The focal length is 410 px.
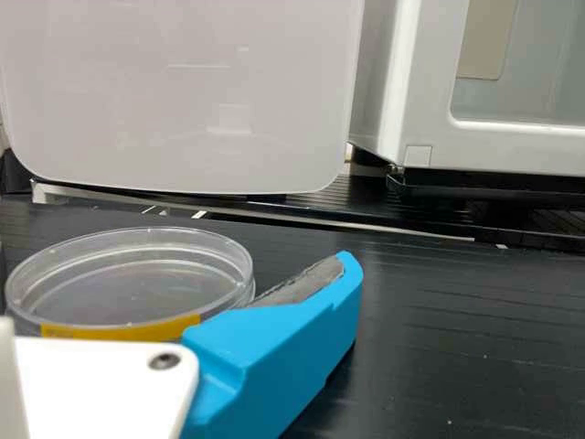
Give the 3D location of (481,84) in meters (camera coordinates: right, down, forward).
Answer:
(0.243, -0.172, 0.532)

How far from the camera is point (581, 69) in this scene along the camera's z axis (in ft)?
1.608

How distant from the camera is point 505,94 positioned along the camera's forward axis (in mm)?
529

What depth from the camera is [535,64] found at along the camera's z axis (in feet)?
1.703

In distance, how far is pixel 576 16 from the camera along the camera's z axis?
490 millimetres

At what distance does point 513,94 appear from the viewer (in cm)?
52.8

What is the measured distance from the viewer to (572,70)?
0.500m

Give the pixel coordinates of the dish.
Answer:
[132,279]

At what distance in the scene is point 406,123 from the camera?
0.273m

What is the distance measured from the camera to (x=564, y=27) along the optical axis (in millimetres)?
502
